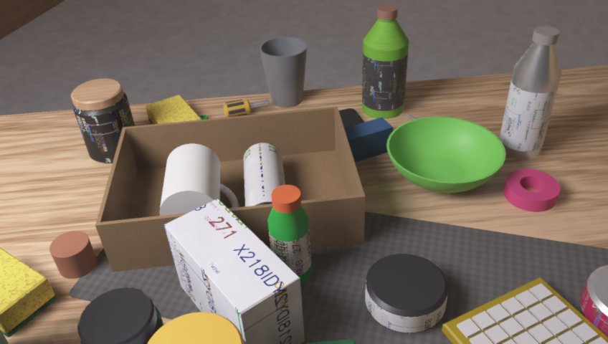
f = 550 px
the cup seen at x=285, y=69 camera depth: 88 centimeters
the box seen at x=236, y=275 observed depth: 51 centimeters
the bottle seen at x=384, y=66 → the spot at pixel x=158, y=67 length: 217 centimeters
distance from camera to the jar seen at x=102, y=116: 77 centimeters
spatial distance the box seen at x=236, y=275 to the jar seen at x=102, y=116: 38 centimeters
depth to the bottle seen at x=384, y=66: 83 centimeters
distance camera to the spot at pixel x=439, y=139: 80 centimeters
